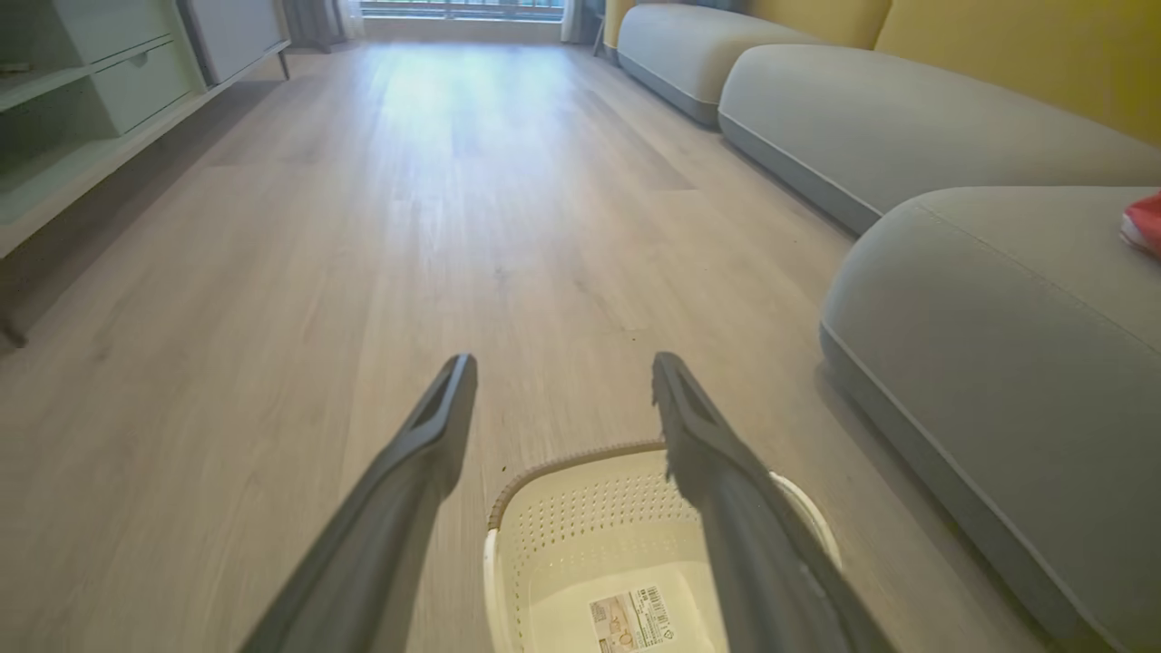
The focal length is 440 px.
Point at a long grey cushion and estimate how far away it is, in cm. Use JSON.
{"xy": [993, 307], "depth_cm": 46.7}
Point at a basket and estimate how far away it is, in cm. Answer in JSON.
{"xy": [599, 577], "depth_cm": 50.9}
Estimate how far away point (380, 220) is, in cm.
113.8
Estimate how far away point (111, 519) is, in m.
0.537
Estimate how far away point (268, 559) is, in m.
0.516
